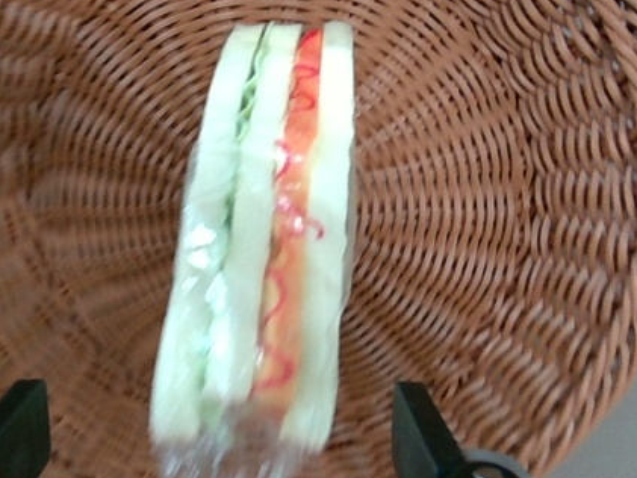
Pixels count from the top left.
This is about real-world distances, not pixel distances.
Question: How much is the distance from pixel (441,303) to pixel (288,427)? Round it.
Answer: roughly 13 cm

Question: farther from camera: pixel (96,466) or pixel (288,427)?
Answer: pixel (96,466)

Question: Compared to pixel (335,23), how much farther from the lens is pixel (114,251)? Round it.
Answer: roughly 6 cm

